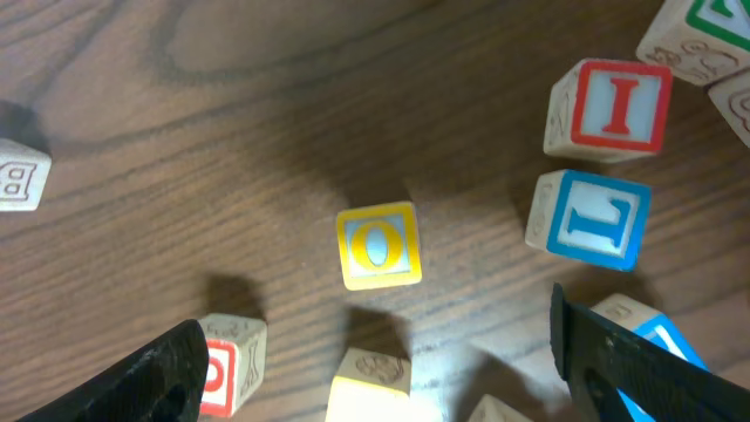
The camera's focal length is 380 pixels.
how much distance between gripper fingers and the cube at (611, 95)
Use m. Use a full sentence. From the fingertips, the distance to the cube at (611, 95) comes to 0.117 meters.
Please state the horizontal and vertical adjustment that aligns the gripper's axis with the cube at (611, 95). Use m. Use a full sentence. The alignment correction needed for the cube at (611, 95) in the gripper's own frame is 0.083 meters right and 0.053 meters up.
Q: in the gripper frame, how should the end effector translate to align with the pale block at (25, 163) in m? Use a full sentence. The end effector points straight at the pale block at (25, 163) after shifting 0.171 meters left and 0.015 meters up.
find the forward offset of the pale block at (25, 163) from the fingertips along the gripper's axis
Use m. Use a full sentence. The gripper's remaining advance to be level with the pale block at (25, 163) is 0.105 meters.
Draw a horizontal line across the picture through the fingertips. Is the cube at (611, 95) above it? Yes.
